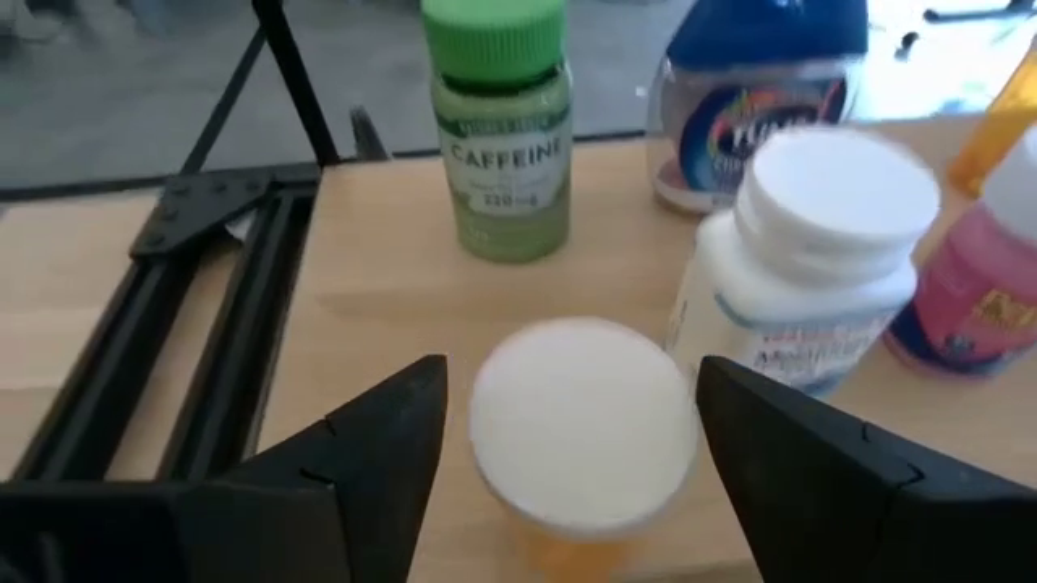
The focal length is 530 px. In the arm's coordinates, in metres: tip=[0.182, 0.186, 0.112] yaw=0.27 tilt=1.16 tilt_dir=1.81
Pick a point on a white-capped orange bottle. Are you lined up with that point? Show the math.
White-capped orange bottle: pixel (582, 425)
Where the gripper would land if it went straight down: (571, 387)
Gap right in the picture ≈ 0.001 m
Gap up in the picture ≈ -0.010 m
Picture right, in the arm's axes = (cos(yaw), sin(yaw)) = (cos(0.27), sin(0.27)) = (0.964, 0.267)
Picture up, in the arm's axes = (-sin(yaw), cos(yaw)) = (-0.267, 0.964)
Move = gap right * picture right + gap up * picture up = 0.001 * (0.964, 0.267) + (-0.010) * (-0.267, 0.964) = (0.004, -0.009) m
Target = tip + move = (0.182, 0.186) + (0.004, -0.009) = (0.186, 0.177) m
Distance to move = sqrt(0.004^2 + (-0.009)^2) = 0.010 m
Lined up (within 0.02 m)? 0.010 < 0.02, so yes
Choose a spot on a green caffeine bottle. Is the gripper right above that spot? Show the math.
Green caffeine bottle: pixel (501, 120)
Where the gripper would land if it went straight down: (571, 387)
Gap right in the picture ≈ -0.017 m
Gap up in the picture ≈ 0.087 m
Picture right, in the arm's axes = (cos(yaw), sin(yaw)) = (cos(0.27), sin(0.27)) = (0.964, 0.267)
Picture up, in the arm's axes = (-sin(yaw), cos(yaw)) = (-0.267, 0.964)
Move = gap right * picture right + gap up * picture up = -0.017 * (0.964, 0.267) + 0.087 * (-0.267, 0.964) = (-0.040, 0.079) m
Target = tip + move = (0.182, 0.186) + (-0.040, 0.079) = (0.142, 0.265) m
Distance to move = sqrt((-0.040)^2 + 0.079^2) = 0.089 m
Lined up (within 0.02 m)? 0.089 >= 0.02, so no
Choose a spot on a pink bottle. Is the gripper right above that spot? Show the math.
Pink bottle: pixel (981, 277)
Where the gripper would land if it went straight down: (571, 387)
Gap right in the picture ≈ 0.118 m
Gap up in the picture ≈ 0.042 m
Picture right, in the arm's axes = (cos(yaw), sin(yaw)) = (cos(0.27), sin(0.27)) = (0.964, 0.267)
Picture up, in the arm's axes = (-sin(yaw), cos(yaw)) = (-0.267, 0.964)
Move = gap right * picture right + gap up * picture up = 0.118 * (0.964, 0.267) + 0.042 * (-0.267, 0.964) = (0.103, 0.072) m
Target = tip + move = (0.182, 0.186) + (0.103, 0.072) = (0.285, 0.258) m
Distance to move = sqrt(0.103^2 + 0.072^2) = 0.126 m
Lined up (within 0.02 m)? 0.126 >= 0.02, so no
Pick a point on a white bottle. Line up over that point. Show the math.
White bottle: pixel (810, 258)
Where the gripper would land if it went straight down: (571, 387)
Gap right in the picture ≈ 0.051 m
Gap up in the picture ≈ 0.020 m
Picture right, in the arm's axes = (cos(yaw), sin(yaw)) = (cos(0.27), sin(0.27)) = (0.964, 0.267)
Picture up, in the arm's axes = (-sin(yaw), cos(yaw)) = (-0.267, 0.964)
Move = gap right * picture right + gap up * picture up = 0.051 * (0.964, 0.267) + 0.020 * (-0.267, 0.964) = (0.044, 0.033) m
Target = tip + move = (0.182, 0.186) + (0.044, 0.033) = (0.226, 0.219) m
Distance to move = sqrt(0.044^2 + 0.033^2) = 0.055 m
Lined up before the move (within 0.02 m)? 0.055 >= 0.02, so no
